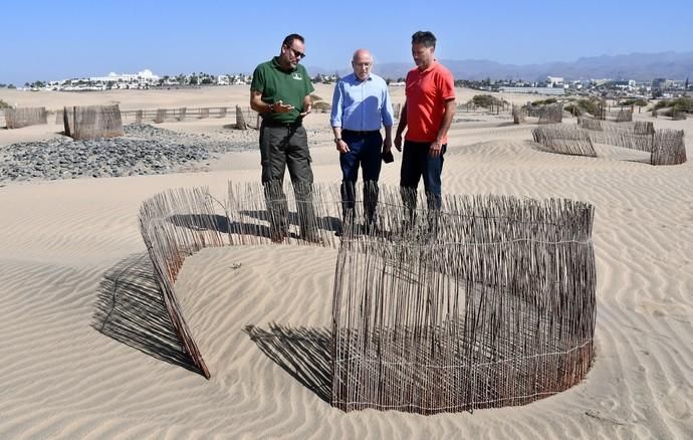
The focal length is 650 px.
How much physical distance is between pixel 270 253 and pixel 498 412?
2.40 m

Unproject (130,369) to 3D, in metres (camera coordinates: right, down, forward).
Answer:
(-1.33, 0.92, 3.99)

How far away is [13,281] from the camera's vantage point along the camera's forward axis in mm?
5645

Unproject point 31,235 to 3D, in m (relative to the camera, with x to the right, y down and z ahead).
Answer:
(-3.85, 0.19, 7.96)

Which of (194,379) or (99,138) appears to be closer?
(194,379)

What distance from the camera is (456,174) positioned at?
11805mm

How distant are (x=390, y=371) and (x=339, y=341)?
32 centimetres

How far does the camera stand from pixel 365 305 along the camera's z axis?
3402mm

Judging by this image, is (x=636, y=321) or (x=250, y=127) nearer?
(x=636, y=321)

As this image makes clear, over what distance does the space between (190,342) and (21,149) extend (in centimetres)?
1594

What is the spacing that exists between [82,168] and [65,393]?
449 inches

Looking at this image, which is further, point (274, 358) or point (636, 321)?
point (636, 321)

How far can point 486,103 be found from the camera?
4722cm

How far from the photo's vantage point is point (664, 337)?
4500 mm

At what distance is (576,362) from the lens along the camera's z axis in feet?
12.8

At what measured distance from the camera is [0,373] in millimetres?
3945

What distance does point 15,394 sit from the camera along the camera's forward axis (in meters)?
3.61

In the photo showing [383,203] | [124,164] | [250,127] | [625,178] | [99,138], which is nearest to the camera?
[383,203]

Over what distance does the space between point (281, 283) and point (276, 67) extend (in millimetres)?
2328

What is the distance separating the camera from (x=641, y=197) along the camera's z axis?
29.7 feet

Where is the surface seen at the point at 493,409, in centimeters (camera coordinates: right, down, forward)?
(81, 104, 359)

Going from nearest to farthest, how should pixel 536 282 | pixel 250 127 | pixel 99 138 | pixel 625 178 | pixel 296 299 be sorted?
pixel 536 282
pixel 296 299
pixel 625 178
pixel 99 138
pixel 250 127

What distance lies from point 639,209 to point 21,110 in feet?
81.8
